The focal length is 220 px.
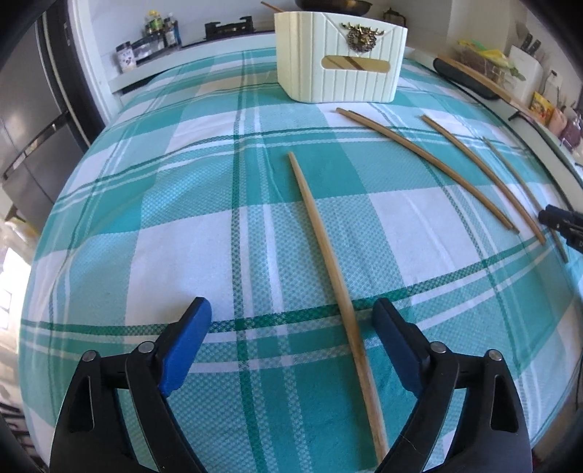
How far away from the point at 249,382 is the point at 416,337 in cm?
8.0

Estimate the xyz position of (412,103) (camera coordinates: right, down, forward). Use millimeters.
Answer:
(195, -217, 268)

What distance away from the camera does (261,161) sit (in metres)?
0.18

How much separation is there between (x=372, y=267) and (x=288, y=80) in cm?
25.7

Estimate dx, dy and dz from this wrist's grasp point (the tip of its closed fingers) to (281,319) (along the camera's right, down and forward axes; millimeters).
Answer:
(-4, 6, -17)

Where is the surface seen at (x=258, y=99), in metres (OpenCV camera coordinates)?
(-0.042, -0.190, 0.258)

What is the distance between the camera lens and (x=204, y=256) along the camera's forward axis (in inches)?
5.27

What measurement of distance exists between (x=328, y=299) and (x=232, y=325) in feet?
0.18

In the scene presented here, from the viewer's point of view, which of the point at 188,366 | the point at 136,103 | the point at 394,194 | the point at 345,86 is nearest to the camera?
the point at 188,366

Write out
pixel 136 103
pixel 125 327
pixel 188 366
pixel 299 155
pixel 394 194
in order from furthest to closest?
pixel 136 103
pixel 299 155
pixel 394 194
pixel 125 327
pixel 188 366

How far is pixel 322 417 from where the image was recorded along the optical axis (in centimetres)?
8.4

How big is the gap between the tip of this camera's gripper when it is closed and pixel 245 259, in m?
0.04

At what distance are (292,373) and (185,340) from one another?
5.4cm

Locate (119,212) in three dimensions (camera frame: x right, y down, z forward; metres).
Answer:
(-0.151, -0.025, 0.157)

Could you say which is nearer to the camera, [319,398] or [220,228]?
[319,398]

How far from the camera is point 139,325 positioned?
108 mm

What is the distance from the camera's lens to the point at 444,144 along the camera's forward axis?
0.20 m

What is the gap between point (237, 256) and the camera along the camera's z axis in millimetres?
134

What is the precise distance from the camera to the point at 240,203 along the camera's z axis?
156 mm

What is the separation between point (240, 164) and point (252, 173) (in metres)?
0.02

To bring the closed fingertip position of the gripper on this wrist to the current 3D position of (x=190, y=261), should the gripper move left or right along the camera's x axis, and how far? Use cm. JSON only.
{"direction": "left", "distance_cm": 6.2}

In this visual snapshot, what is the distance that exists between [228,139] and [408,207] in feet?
0.58

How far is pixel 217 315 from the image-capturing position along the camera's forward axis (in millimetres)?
114

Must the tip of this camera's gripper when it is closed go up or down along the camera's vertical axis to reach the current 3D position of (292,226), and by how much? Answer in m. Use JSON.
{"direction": "up", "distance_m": 0.044}

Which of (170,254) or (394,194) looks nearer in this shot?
(170,254)

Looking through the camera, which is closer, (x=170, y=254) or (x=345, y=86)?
(x=170, y=254)

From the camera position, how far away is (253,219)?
0.15 meters
